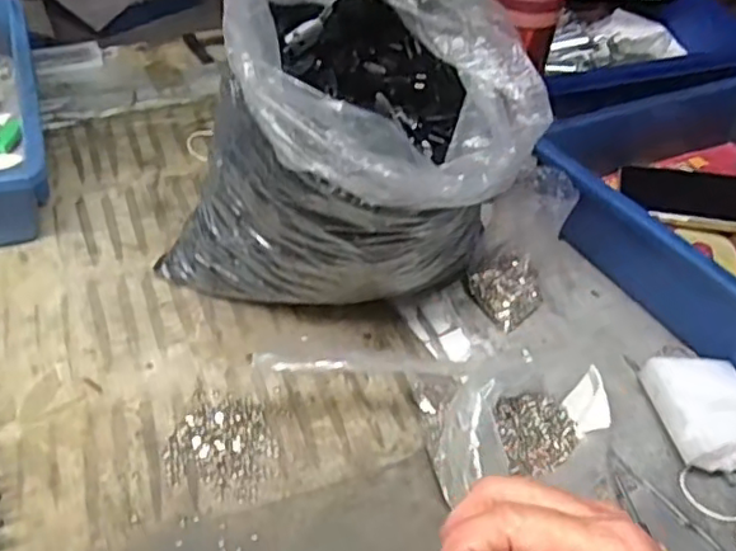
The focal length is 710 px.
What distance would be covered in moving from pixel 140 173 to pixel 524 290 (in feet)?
1.128

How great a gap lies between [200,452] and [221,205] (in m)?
0.157

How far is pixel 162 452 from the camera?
1.401 ft

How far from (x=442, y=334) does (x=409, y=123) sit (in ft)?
0.504

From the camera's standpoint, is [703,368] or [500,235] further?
[500,235]

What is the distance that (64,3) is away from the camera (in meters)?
1.883

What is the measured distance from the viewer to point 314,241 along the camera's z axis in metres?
0.430

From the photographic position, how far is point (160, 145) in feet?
2.142

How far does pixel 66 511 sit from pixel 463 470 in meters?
0.224

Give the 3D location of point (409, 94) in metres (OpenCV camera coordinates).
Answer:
(0.026, -0.116, 0.461)

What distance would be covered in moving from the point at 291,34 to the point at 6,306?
0.280 metres

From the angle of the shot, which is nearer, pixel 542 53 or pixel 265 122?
pixel 265 122

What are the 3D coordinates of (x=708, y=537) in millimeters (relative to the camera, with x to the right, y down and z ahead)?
(195, 151, 416)

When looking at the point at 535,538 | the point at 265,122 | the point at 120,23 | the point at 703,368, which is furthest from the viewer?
the point at 120,23

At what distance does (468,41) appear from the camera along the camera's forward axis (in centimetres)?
44.9

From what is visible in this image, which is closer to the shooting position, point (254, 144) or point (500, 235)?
point (254, 144)

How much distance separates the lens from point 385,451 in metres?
0.445

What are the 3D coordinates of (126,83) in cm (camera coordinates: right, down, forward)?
(-24.4, -19.4, 71.5)

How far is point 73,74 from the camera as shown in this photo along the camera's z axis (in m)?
0.709

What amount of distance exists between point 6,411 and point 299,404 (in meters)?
0.183

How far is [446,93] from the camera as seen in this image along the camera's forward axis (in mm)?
470

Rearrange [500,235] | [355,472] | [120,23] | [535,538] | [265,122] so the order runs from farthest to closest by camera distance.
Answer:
[120,23] > [500,235] > [355,472] > [265,122] > [535,538]

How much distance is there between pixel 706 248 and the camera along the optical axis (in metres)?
0.617
